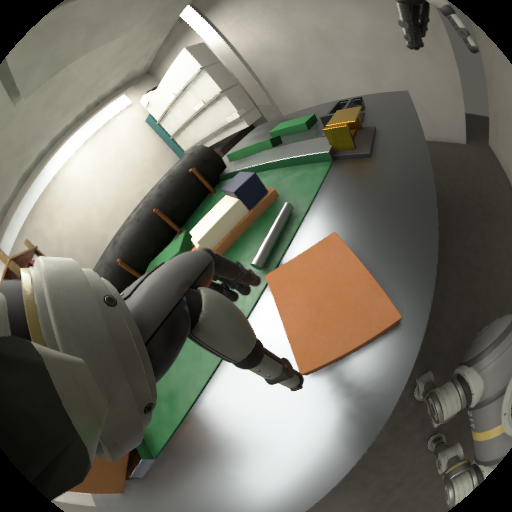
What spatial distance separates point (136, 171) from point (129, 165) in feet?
0.530

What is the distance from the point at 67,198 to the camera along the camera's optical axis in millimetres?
1747

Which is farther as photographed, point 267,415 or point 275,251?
point 275,251

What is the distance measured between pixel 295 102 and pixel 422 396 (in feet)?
9.391

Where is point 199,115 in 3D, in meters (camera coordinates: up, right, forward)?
(1.703, -0.685, 1.836)

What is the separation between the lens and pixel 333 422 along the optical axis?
17.7cm

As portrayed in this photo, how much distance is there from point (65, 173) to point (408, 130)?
11.781 feet

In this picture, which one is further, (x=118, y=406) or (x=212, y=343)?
(x=212, y=343)

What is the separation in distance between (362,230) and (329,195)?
0.493ft

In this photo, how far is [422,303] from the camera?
0.201 metres

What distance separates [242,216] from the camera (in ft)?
1.711

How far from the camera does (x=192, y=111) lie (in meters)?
1.809

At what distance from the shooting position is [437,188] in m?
0.966

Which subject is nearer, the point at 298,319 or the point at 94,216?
the point at 298,319

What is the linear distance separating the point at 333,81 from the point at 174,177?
2005 mm

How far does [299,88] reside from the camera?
161.4 centimetres

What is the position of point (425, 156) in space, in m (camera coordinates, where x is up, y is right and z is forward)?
(0.264, 0.449, 0.320)

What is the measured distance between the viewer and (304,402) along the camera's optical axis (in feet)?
0.714

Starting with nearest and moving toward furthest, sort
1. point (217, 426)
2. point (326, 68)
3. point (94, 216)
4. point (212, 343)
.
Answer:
point (212, 343), point (217, 426), point (326, 68), point (94, 216)

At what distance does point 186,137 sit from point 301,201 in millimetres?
2684

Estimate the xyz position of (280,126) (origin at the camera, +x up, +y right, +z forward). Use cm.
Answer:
(73.6, 13.9, 92.0)

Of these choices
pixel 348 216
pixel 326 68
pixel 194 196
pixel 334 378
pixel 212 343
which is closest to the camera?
pixel 212 343

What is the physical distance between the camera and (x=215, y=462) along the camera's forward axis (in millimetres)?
197
